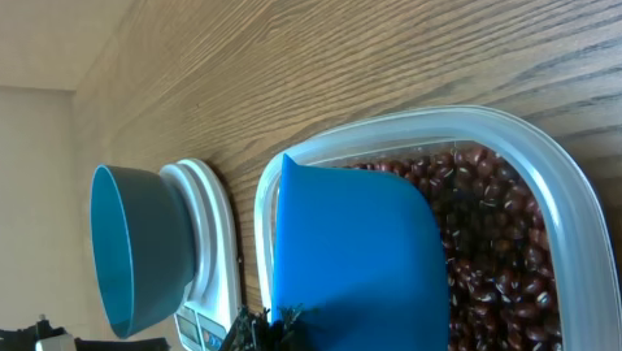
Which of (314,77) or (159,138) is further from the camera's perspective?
(159,138)

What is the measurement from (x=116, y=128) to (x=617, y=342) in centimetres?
75.6

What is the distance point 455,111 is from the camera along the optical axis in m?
0.137

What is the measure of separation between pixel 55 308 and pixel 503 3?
3.883 ft

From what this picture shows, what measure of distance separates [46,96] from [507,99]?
3.696ft

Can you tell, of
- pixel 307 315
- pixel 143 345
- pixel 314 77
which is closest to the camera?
pixel 307 315

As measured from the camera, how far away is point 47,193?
1020mm

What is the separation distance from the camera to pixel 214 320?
15.97 inches

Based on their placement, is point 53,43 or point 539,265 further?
point 53,43

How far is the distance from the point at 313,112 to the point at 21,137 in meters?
0.976

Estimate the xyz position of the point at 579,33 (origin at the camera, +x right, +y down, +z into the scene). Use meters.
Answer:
(0.104, -0.055, 0.171)

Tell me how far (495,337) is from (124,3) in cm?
65.8

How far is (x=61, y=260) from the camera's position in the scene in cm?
103.6

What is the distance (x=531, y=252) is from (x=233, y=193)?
0.961 feet

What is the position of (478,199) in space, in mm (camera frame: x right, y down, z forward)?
(62, 9, 162)

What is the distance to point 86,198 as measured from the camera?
98.6 cm

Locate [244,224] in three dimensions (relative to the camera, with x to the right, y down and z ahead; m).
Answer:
(-0.061, 0.045, 0.385)

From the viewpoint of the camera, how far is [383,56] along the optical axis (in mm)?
248

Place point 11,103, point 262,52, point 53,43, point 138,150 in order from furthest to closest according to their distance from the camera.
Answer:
point 11,103 → point 53,43 → point 138,150 → point 262,52

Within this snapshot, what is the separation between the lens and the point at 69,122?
3.491 ft

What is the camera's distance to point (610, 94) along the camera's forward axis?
0.540 ft

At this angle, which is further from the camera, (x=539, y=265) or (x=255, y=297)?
(x=255, y=297)

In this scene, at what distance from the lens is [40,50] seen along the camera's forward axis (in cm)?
75.0
